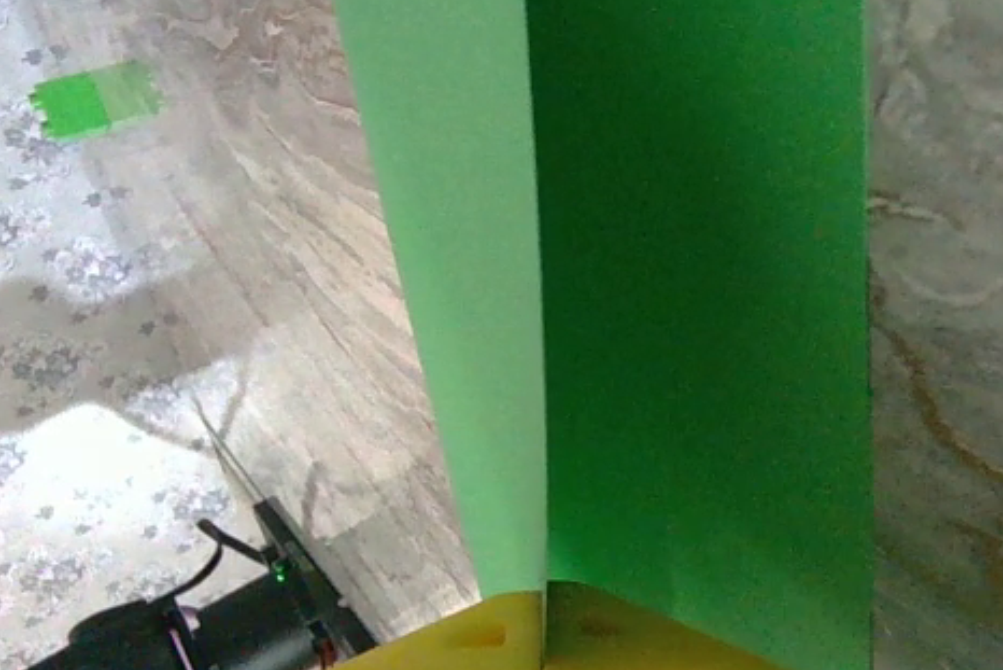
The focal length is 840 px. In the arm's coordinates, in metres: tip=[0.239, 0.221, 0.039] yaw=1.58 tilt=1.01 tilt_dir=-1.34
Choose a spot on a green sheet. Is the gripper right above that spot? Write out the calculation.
Green sheet: pixel (681, 384)
Where the gripper would land: (670, 552)
Offset right in the picture ≈ -0.003 m
Offset up in the picture ≈ 0.024 m
Picture right, in the arm's axes = (cos(yaw), sin(yaw)) = (cos(1.58), sin(1.58)) = (-0.009, 1.000)
Picture up, in the arm's axes = (-sin(yaw), cos(yaw)) = (-1.000, -0.009)
Move = offset right · picture right + offset up · picture up = -0.003 · (-0.009, 1.000) + 0.024 · (-1.000, -0.009) = (-0.024, -0.003) m
Target = tip + move = (0.239, 0.221) + (-0.024, -0.003) = (0.215, 0.218) m
Length of the move = √((-0.024)² + (-0.003)²) = 0.024 m
Lined up (within 0.02 m)? 0.024 ≥ 0.02, so no
